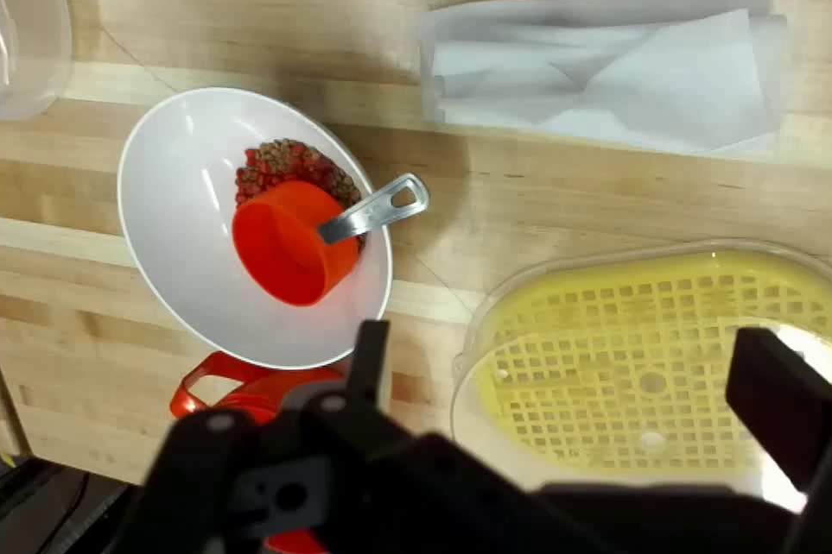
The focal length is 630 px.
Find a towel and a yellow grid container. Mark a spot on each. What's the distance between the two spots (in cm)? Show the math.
Towel: at (605, 78), depth ≈ 31.8 cm
Yellow grid container: at (657, 376), depth ≈ 38.9 cm
Difference in the image plane ≈ 16.7 cm
Depth difference = 38.9 − 31.8 = 7.1 cm
Straight-line distance = √(difference in the image plane² + depth difference²) = √(16.7² + 7.1²) = 18.1 cm
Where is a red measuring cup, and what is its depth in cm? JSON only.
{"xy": [288, 248], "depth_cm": 41.6}
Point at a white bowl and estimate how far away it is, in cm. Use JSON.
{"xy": [181, 204], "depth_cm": 40.6}
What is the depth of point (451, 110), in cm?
36.6
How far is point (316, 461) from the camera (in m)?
0.110
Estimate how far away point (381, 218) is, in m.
0.329
